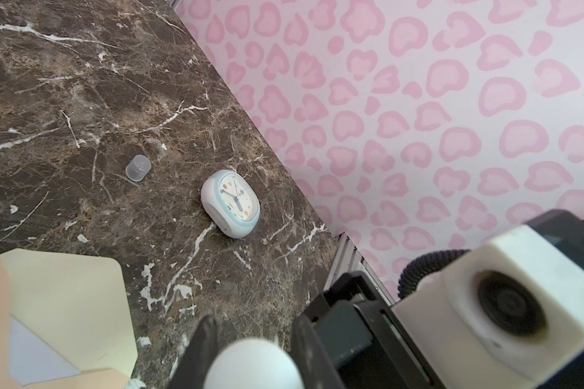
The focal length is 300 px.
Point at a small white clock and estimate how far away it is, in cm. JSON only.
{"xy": [230, 201], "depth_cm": 46.1}
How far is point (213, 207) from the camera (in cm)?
45.2
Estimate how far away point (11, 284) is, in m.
0.258
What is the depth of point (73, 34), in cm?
47.2
